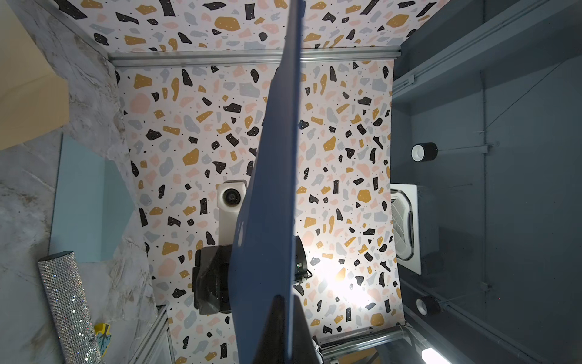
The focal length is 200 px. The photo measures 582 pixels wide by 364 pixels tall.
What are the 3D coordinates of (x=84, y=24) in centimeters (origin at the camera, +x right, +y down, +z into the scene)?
(-45.7, -35.0, 46.1)

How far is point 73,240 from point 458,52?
8.254ft

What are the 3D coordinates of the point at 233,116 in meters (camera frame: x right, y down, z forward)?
(-0.182, -0.230, 0.689)

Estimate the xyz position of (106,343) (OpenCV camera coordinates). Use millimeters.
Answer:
(-357, 283, 401)

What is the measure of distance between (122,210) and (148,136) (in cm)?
26.2

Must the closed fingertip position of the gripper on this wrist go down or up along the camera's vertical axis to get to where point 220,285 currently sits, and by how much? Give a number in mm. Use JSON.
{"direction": "down", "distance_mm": 51}

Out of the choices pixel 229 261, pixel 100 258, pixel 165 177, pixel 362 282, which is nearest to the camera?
pixel 229 261

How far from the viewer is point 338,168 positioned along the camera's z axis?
805mm

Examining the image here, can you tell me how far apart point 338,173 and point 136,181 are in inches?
27.30

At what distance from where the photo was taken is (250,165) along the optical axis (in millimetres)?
717

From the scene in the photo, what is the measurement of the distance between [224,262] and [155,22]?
568mm

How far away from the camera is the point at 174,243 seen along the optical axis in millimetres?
674

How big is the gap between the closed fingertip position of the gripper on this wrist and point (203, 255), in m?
0.157

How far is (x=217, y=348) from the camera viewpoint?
2.412ft

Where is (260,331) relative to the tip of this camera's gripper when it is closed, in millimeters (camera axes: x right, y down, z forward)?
(-13, 15, 5)

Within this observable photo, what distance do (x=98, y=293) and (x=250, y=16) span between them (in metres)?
0.670

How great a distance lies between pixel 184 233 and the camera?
0.680m

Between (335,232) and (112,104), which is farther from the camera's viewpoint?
(335,232)

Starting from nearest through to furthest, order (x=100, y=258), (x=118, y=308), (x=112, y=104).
1. (x=100, y=258)
2. (x=118, y=308)
3. (x=112, y=104)

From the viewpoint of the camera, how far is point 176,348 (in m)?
0.701

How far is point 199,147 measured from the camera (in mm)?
670

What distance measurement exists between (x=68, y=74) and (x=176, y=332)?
0.733 m

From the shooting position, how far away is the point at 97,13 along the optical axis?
17.26 inches

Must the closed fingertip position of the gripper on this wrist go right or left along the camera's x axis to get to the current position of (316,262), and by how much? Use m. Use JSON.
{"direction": "right", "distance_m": 0.114}

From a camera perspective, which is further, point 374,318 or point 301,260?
point 374,318

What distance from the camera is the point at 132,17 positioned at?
0.462 metres
